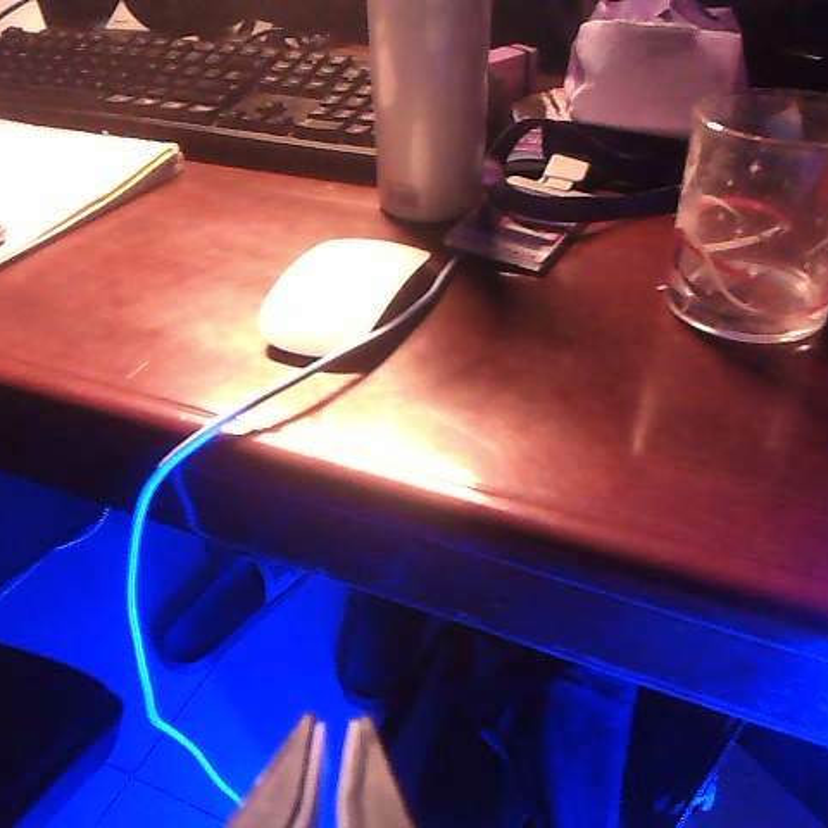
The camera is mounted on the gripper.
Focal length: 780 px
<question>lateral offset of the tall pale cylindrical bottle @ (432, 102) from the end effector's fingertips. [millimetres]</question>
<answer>16 millimeters right</answer>
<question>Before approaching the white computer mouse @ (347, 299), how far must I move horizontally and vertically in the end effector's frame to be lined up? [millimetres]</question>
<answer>25 millimeters left, 51 millimeters down</answer>
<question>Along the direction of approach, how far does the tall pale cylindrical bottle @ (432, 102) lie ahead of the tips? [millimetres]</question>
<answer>394 millimeters</answer>
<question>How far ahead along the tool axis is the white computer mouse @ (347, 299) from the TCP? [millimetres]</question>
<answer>285 millimeters</answer>
